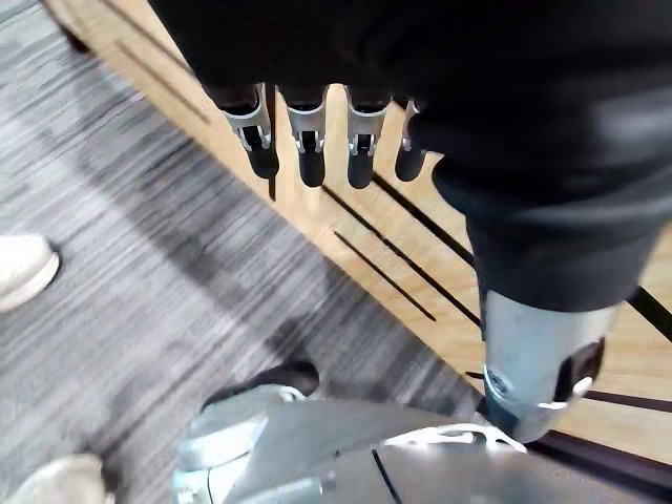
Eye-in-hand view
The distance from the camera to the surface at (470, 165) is 7.1 cm.
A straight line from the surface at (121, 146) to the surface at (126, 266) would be 28.7 cm long.
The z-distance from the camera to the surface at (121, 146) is 71.6 cm.
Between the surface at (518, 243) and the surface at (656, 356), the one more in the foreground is the surface at (518, 243).
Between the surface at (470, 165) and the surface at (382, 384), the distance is 67.4 cm.
